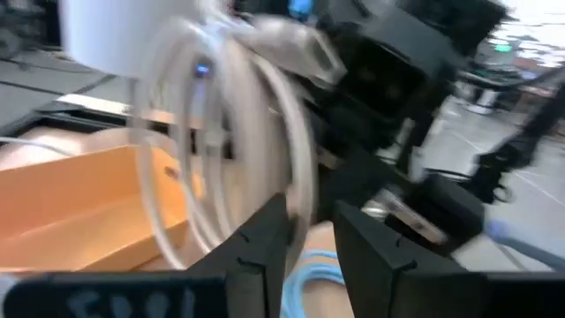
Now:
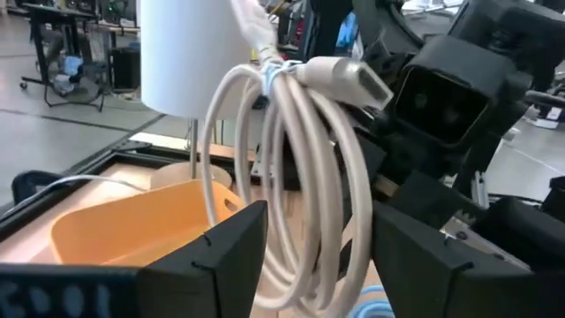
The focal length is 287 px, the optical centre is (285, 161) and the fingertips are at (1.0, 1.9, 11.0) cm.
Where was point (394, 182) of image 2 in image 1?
[333, 154]
